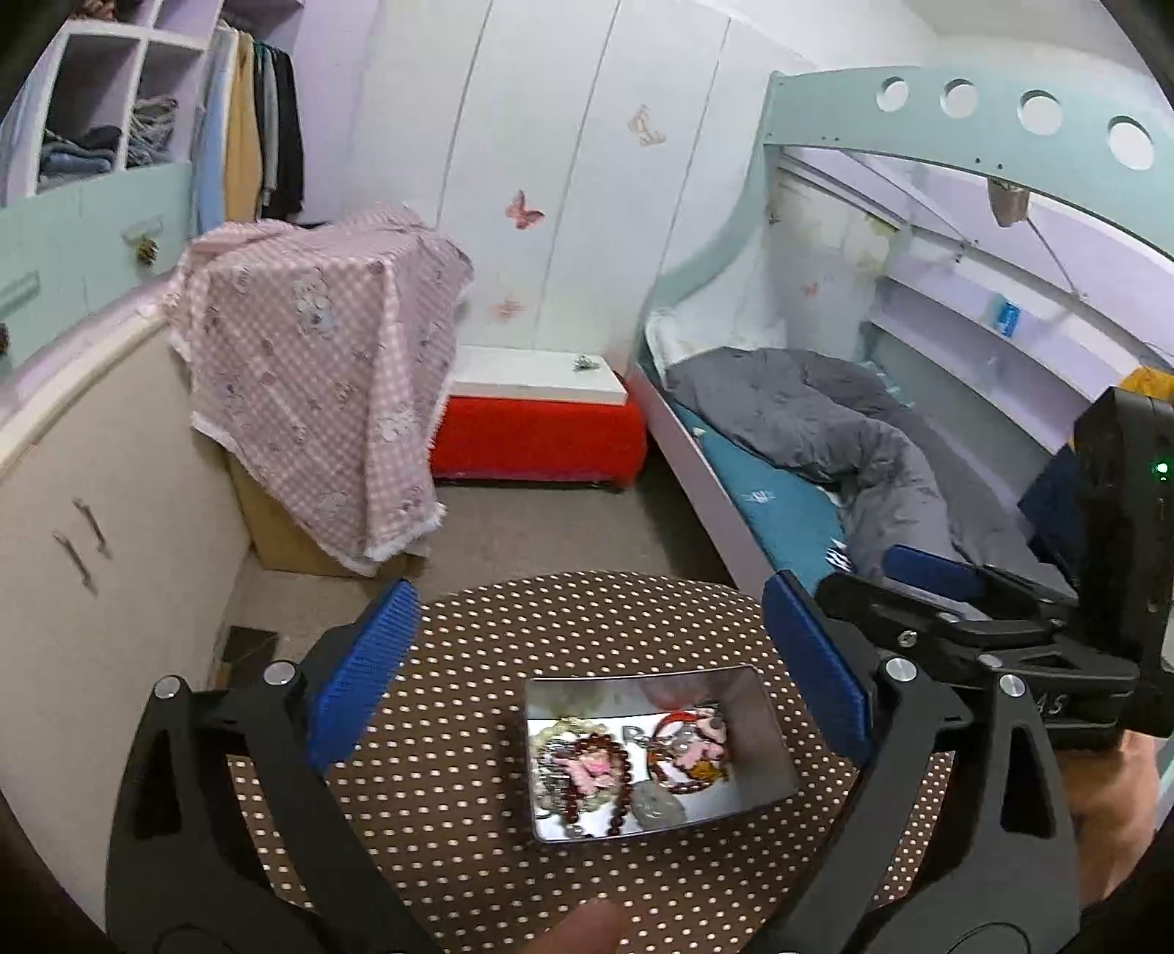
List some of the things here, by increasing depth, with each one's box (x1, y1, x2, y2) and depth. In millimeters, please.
metal box: [525, 666, 798, 842]; 209 mm
brown bead bracelet: [563, 734, 632, 837]; 237 mm
pink checkered cloth: [161, 206, 473, 575]; 731 mm
black garment: [263, 48, 305, 220]; 904 mm
white board: [440, 0, 619, 348]; 1035 mm
gray blanket: [666, 348, 1070, 591]; 1134 mm
white board: [535, 0, 729, 368]; 1180 mm
white board: [663, 21, 813, 272]; 1283 mm
red storage bench: [431, 346, 647, 487]; 1332 mm
white board: [451, 345, 628, 406]; 1381 mm

